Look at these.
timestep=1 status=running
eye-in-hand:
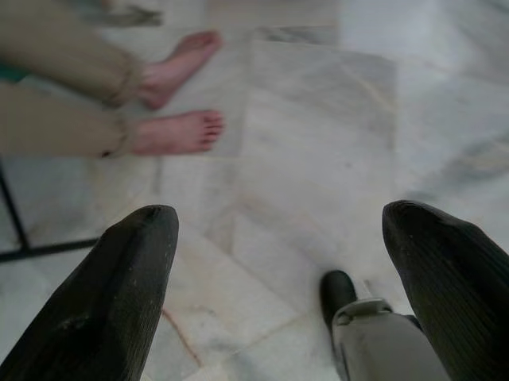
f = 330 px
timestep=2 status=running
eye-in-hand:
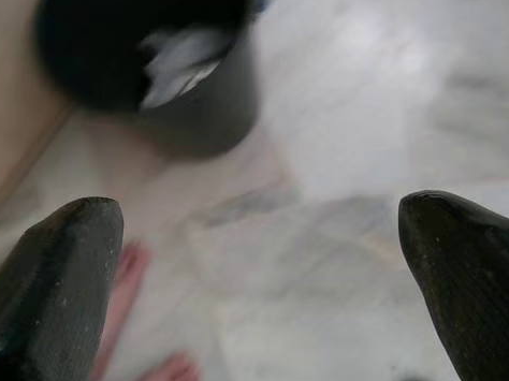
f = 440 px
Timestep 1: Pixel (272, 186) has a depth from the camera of 0.693 meters.
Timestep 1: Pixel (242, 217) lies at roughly 0.694 meters from the camera.
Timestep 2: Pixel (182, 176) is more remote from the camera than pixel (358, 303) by 0.108 meters.
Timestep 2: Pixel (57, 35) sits 0.556 meters from the camera.
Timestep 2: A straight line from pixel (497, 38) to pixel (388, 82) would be 0.242 meters long.
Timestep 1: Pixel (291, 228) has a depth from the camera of 0.673 meters.
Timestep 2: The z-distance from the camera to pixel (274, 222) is 0.702 meters.
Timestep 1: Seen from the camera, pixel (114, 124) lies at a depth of 0.606 meters.
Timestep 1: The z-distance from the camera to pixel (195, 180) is 0.725 meters.
